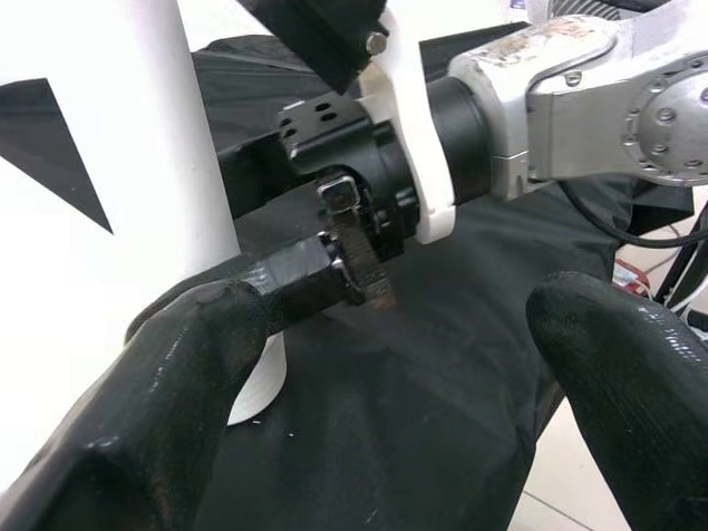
> How far does the camera sit from the spot at pixel column 299, row 430 (cm)? No need to be exact.
18 centimetres
> How far away from the viewer does the spot at pixel column 331, row 126 sit (cm)? No need to be exact.
14 centimetres
> closer one? the spot at pixel column 487, row 495 / the leg at column 176, row 166
the leg at column 176, row 166
> Which of the spot at pixel column 166, row 77 and the spot at pixel column 506, row 274 is at the front, depth-wise?
the spot at pixel column 166, row 77
> How far off is the leg at column 176, row 166 from the spot at pixel column 331, row 126 (cm)? No need to be exact.
5 centimetres
> The spot at pixel column 62, row 69: how much farther than the spot at pixel column 574, row 385 (cm)? No need to be exact.
3 centimetres
